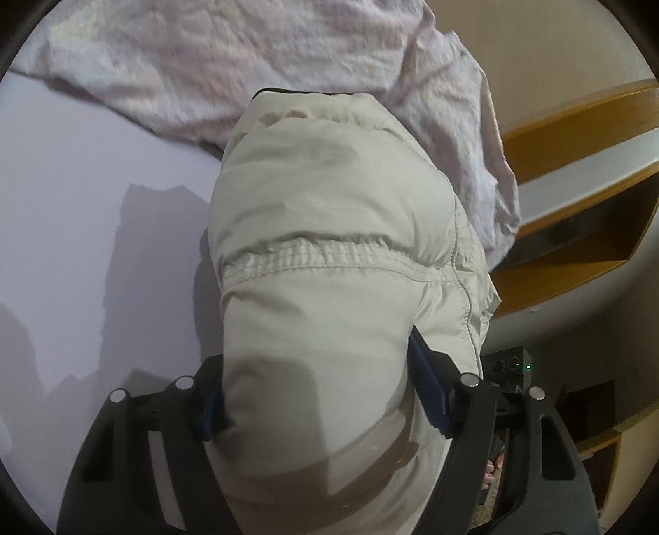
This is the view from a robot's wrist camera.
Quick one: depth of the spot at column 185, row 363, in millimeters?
168 millimeters
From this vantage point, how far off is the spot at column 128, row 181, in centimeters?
16.7 centimeters
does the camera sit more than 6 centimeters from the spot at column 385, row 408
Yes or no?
yes
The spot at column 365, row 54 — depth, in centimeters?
21.0 centimeters
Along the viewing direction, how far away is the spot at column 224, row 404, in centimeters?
7.9 centimeters
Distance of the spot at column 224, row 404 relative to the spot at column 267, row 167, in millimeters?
96 millimeters
